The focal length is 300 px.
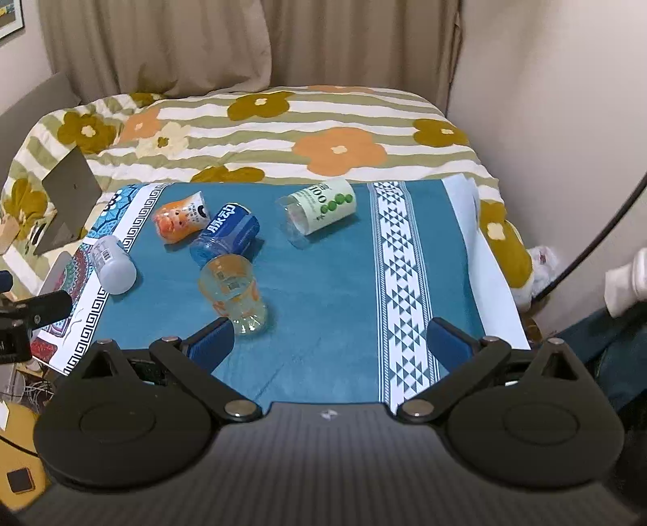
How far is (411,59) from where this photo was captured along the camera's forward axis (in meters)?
1.260

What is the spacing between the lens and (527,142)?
30.74 inches

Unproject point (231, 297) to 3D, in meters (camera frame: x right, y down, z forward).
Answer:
(-0.097, 0.050, 0.292)

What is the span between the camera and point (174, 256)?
41.0cm

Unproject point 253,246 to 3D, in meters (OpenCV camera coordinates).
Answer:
(-0.106, -0.003, 0.423)

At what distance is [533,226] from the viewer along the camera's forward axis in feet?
2.629

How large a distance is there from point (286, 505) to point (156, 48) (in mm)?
1756

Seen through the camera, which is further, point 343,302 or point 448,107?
point 448,107

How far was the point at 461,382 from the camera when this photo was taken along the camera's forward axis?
0.065m

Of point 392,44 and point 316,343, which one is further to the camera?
point 392,44

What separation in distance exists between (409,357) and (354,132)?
838mm

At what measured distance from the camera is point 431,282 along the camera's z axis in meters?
0.386

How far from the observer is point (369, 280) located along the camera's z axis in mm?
389

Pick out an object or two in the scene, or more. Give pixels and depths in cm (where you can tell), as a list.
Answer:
- white-green cup (320, 206): 40.3 cm
- white labelled cup (111, 265): 32.9 cm
- blue cup (227, 235): 36.3 cm
- orange pig-print cup (180, 221): 39.7 cm
- white triangle band (398, 259)
- blue cloth (332, 283): 38.7 cm

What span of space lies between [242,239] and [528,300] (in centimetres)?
61.7

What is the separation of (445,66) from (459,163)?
76.2 centimetres

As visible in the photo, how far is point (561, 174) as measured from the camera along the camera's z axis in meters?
0.644

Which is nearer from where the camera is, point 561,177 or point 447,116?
point 561,177
